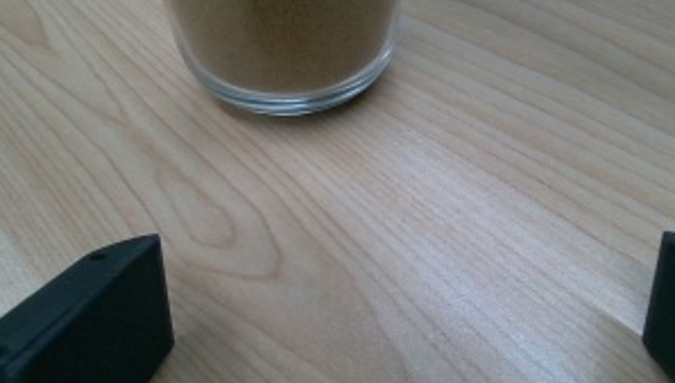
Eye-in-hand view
If I'm looking through this camera, how far away is point (191,230)? Answer: about 10.4 cm
If I'm looking through this camera, how far away is point (270,316)? Answer: about 9.1 cm
If I'm looking through this camera, how far away is point (365,293)? Answer: about 9.3 cm
If I'm looking through this camera, how far away is point (673,279)? Answer: about 7.4 cm
If I'm looking through this camera, how far away is point (352,336)? Answer: about 8.8 cm
If I'm looking through this camera, how far away is point (277,363)? Answer: about 8.5 cm
